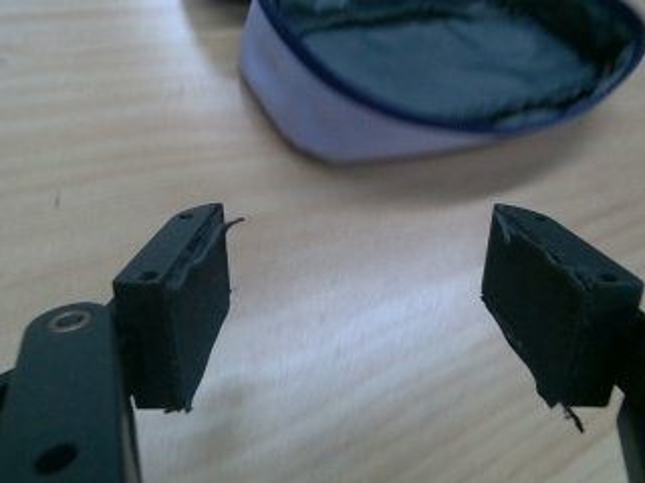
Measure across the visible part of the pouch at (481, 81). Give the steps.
Physical span ≈ 19.1 cm
Edge pixels: (246, 81), (621, 81)
Apparent span = 621 − 246 = 375 px
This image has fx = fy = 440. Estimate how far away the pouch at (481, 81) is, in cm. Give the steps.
Depth = focal length × physical span / apparent span = 440 × 19.1 / 375 = 22.4 cm
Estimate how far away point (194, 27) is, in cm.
24.1
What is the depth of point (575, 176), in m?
0.229
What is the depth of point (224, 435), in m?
0.134
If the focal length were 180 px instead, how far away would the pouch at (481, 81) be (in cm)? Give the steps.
Depth = focal length × physical span / apparent span = 180 × 19.1 / 375 = 9.2 cm
